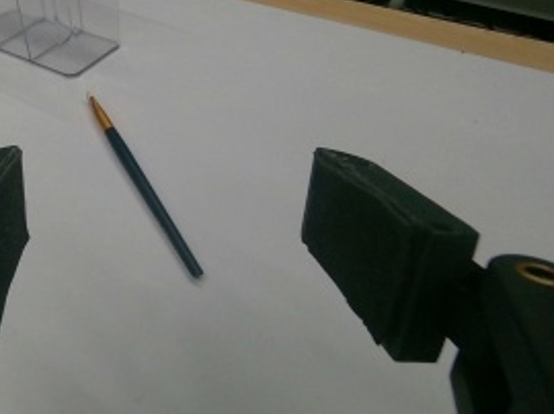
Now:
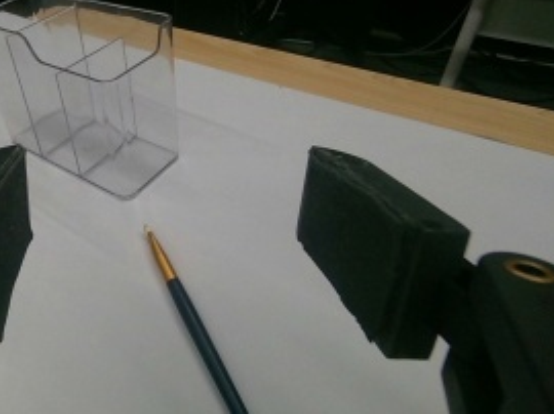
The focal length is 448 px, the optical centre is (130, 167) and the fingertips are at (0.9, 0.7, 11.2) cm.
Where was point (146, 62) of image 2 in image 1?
out of view
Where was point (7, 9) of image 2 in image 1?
out of view
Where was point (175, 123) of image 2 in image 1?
[117, 20]
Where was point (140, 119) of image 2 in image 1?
[86, 18]
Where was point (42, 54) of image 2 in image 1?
out of view
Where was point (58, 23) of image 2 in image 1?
out of view
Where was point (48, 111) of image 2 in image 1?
[2, 11]
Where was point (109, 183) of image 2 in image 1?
[56, 65]
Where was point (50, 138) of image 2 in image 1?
[3, 32]
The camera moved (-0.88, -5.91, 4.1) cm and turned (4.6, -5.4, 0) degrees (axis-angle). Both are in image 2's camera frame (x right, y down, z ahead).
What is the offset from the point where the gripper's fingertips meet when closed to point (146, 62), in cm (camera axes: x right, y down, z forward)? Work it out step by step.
Match in image 1: out of view, so can't triangulate
Estimated depth ≈ 24.7 cm
Right of the camera = (x - centre x) * depth / focal length = (146 - 130) * 24.7 / 448 = 0.9 cm
Down from the camera = (y - centre y) * depth / focal length = (62 - 167) * 24.7 / 448 = -5.8 cm
Offset = (right, down, depth) - fingertips = (0.9, -5.8, 24.7) - (0.9, 0.7, 11.2) = (0.0, -6.5, 13.5) cm
Would the fingertips close on that exact spot? no
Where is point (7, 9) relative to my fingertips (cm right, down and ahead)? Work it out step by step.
Match in image 1: out of view, so can't triangulate
Estimated depth ≈ 31.0 cm
Right of the camera ≈ -8.6 cm
Down from the camera ≈ -11.1 cm
Offset = (right, down, depth) - fingertips = (-8.6, -11.1, 31.0) - (0.9, 0.7, 11.2) = (-9.5, -11.8, 19.8) cm
Would the fingertips close on that exact spot? no
